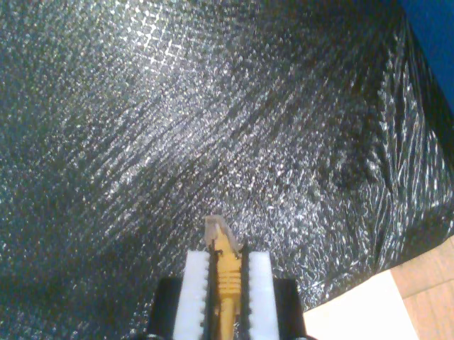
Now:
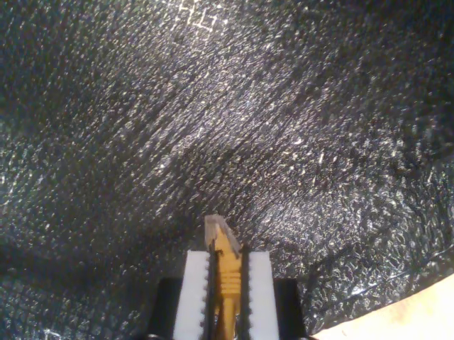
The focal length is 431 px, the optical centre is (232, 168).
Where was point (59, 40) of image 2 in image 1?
[20, 78]
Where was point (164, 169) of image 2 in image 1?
[114, 194]
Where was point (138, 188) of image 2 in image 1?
[89, 212]
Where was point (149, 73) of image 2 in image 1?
[102, 109]
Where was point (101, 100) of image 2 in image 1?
[57, 132]
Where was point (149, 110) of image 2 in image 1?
[101, 142]
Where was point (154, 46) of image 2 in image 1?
[107, 85]
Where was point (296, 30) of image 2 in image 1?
[232, 76]
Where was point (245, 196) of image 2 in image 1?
[186, 219]
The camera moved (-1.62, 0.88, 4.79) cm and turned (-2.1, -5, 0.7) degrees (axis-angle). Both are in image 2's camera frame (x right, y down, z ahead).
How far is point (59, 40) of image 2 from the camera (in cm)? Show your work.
Match in image 1: (20, 78)
Lens distortion: small
With the camera's turn undone = (20, 78) rotated by (2.1, 5, -0.7) degrees = (62, 67)
Disparity in y = 67 - 40 = 27 px
Pixels from centre = 67 - 168 = -101 px
Depth = (focal length × move down - pixels from centre × move ahead) / disparity = (431 × 0.88 - (-101) × 4.79) / 27 = (379.28 - (-483.79)) / 27 = 863.07 / 27 = 32.0 cm
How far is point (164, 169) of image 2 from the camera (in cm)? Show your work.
Match in image 1: (114, 194)
Lens distortion: small
With the camera's turn undone = (114, 194) rotated by (2.1, 5, -0.7) degrees = (154, 179)
Disparity in x = 154 - 164 = -10 px
Pixels from centre = 154 - 232 = -78 px
Depth = (focal length × move right - pixels from centre × move ahead) / disparity = (431 × (-1.62) - (-78) × 4.79) / (-10) = (-698.22 - (-373.62)) / (-10) = -324.6 / (-10) = 32.5 cm
